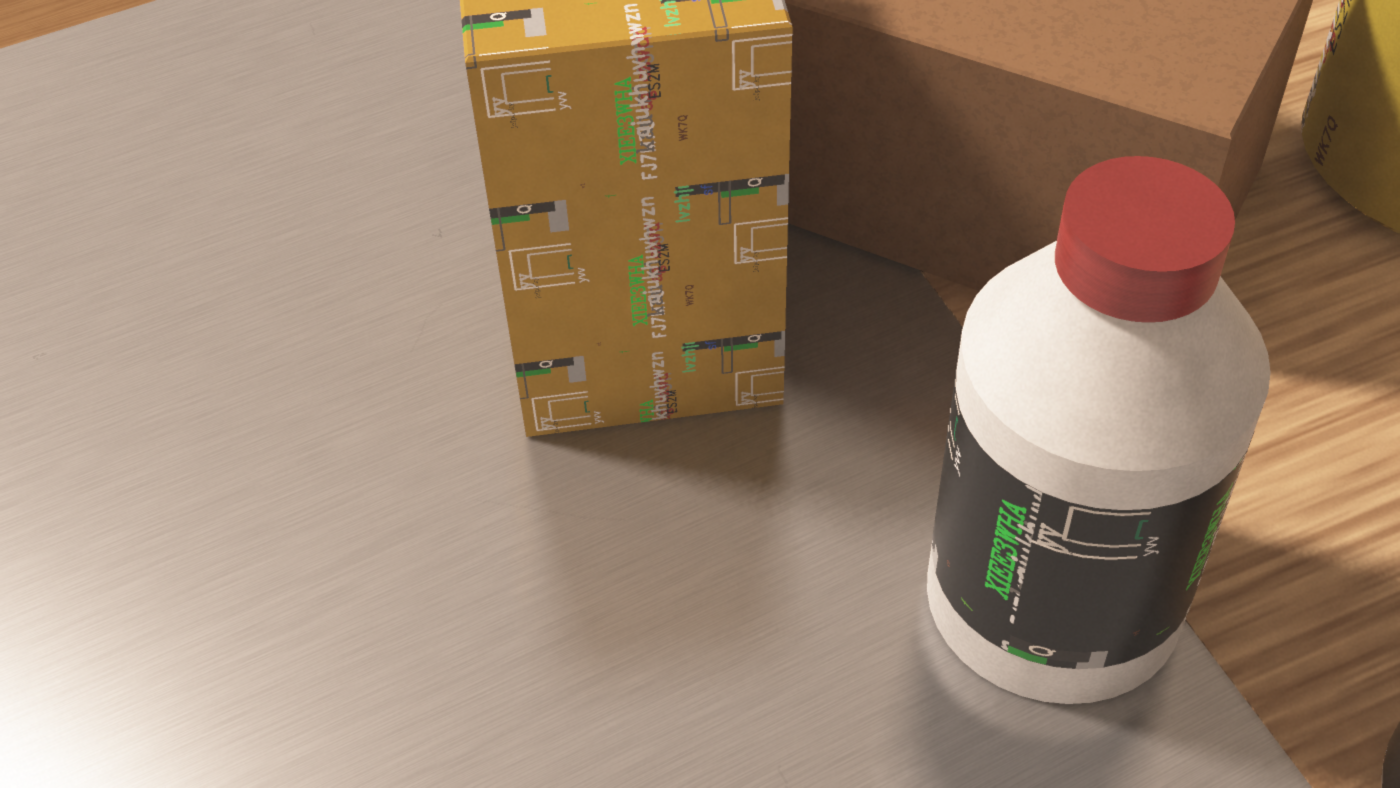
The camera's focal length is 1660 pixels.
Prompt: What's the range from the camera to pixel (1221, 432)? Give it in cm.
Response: Pixel (1221, 432) sits about 30.9 centimeters away.

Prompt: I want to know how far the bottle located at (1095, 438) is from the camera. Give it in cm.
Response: Depth: 30.6 centimeters.

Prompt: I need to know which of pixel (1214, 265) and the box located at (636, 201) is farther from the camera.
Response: The box located at (636, 201) is farther.

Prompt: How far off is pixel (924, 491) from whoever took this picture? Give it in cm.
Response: Estimated at 41.1 centimeters.

